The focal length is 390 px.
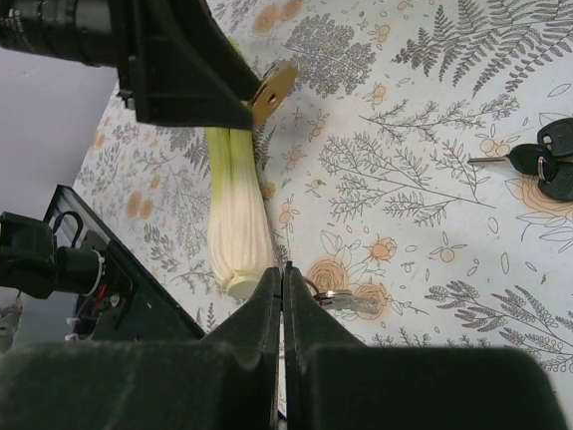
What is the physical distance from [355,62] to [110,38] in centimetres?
20.1

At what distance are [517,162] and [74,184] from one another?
0.742 meters

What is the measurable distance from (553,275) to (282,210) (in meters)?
0.217

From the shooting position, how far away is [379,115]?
0.321 m

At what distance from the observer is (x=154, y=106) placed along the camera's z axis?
0.941ft

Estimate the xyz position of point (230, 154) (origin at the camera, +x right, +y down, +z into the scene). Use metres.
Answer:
(-0.056, -0.061, 0.394)

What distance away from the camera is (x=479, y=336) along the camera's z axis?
0.230 meters

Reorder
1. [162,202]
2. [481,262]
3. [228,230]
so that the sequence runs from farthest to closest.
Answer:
1. [162,202]
2. [228,230]
3. [481,262]

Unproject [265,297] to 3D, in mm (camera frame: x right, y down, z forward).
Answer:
(-6, 23, 108)

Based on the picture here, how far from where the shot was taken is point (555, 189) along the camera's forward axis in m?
0.220

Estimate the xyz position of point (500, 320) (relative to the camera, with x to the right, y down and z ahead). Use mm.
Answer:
(125, 62, 226)

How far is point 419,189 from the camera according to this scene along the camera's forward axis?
0.281 meters

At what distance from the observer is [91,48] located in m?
0.285

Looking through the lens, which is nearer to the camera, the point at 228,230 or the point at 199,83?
the point at 199,83

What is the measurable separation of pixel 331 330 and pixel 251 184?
290mm

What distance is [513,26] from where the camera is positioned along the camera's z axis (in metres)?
0.267

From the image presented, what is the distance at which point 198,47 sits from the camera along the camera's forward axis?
12.95 inches

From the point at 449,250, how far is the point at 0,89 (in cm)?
75.7

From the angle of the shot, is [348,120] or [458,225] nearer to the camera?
[458,225]

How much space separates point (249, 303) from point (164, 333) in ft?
1.226

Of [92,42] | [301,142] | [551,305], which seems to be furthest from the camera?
[301,142]

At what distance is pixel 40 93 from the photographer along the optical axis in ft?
2.295

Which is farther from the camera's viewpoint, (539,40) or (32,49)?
(32,49)
